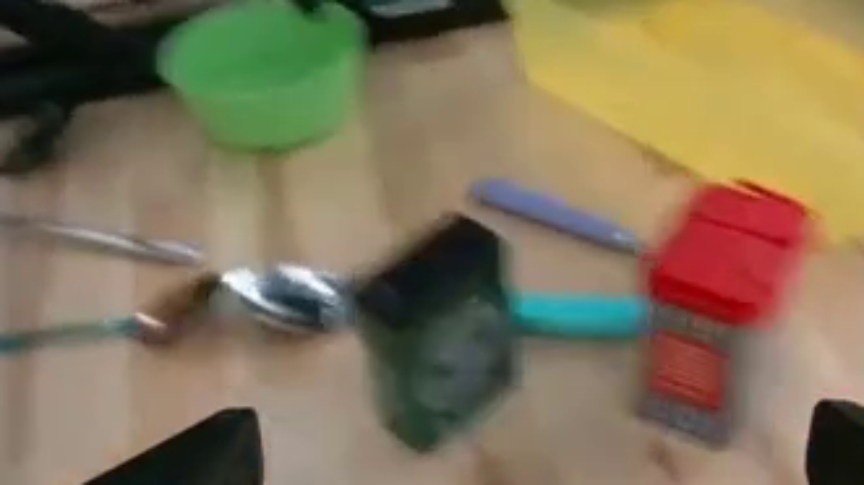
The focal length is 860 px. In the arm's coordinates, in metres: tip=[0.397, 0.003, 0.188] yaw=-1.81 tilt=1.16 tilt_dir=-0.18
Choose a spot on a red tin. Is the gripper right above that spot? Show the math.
Red tin: at (716, 340)
Spot straight below the gripper: below the image
Gap right in the image ~ 0.058 m
Gap up in the image ~ 0.144 m
Image right, in the arm's axes = (cos(yaw), sin(yaw)) = (cos(-1.81), sin(-1.81)) = (-0.237, -0.972)
Image up, in the arm's axes = (-sin(yaw), cos(yaw)) = (0.972, -0.237)
Move = gap right * image right + gap up * image up = 0.058 * (-0.237, -0.972) + 0.144 * (0.972, -0.237) = (0.126, -0.091) m
Goal = tip + move = (0.397, 0.003) + (0.126, -0.091) = (0.523, -0.088) m
Distance to move = sqrt(0.126**2 + (-0.091)**2) = 0.155 m
Lined up (within 0.02 m)? 0.155 >= 0.02, so no
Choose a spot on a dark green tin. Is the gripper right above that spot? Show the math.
Dark green tin: at (442, 332)
Spot straight below the gripper: below the image
Gap right in the image ~ -0.039 m
Gap up in the image ~ 0.153 m
Image right, in the arm's axes = (cos(yaw), sin(yaw)) = (cos(-1.81), sin(-1.81)) = (-0.237, -0.972)
Image up, in the arm's axes = (-sin(yaw), cos(yaw)) = (0.972, -0.237)
Move = gap right * image right + gap up * image up = -0.039 * (-0.237, -0.972) + 0.153 * (0.972, -0.237) = (0.158, 0.002) m
Goal = tip + move = (0.397, 0.003) + (0.158, 0.002) = (0.555, 0.005) m
Distance to move = sqrt(0.158**2 + 0.002**2) = 0.158 m
Lined up (within 0.02 m)? 0.158 >= 0.02, so no
